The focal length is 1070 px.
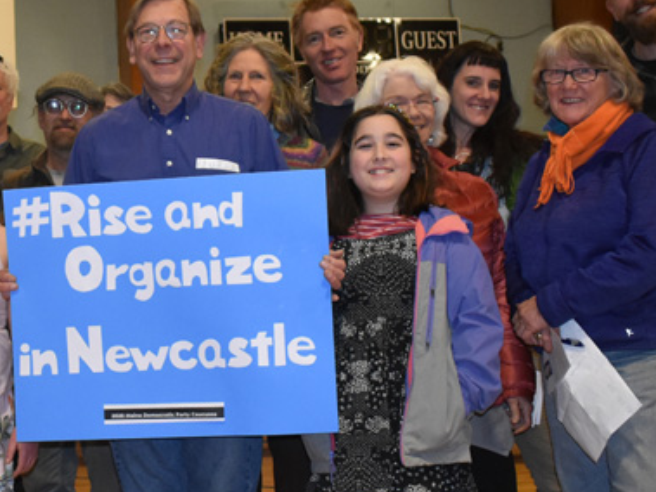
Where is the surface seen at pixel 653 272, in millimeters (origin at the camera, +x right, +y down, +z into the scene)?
(686, 58, 2308)

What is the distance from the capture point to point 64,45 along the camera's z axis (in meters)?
8.76

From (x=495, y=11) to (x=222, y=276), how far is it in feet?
25.4

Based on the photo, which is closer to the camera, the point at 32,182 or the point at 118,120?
the point at 118,120

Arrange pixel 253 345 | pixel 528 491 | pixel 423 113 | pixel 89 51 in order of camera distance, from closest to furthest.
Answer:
pixel 253 345, pixel 423 113, pixel 528 491, pixel 89 51

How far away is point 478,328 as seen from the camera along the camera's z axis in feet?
7.76

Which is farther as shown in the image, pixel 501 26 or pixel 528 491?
pixel 501 26

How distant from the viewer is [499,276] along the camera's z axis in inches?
106

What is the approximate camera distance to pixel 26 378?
94.4 inches

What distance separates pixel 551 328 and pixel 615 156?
41cm

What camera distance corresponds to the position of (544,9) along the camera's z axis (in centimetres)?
975

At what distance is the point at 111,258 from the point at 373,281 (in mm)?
597

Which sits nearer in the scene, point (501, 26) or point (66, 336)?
point (66, 336)

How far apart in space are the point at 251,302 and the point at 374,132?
0.48 meters

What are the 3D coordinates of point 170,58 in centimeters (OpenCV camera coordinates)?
(-37, -44, 253)

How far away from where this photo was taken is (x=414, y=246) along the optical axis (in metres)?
2.41

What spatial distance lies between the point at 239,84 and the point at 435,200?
806mm

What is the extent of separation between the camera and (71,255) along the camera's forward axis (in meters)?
2.42

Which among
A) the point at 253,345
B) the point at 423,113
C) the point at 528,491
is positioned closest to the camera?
the point at 253,345

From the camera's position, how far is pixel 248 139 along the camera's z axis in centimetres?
259

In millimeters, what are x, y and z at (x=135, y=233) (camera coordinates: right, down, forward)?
(-437, -30, 2408)

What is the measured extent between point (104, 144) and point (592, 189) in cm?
115

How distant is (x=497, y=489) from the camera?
262 cm
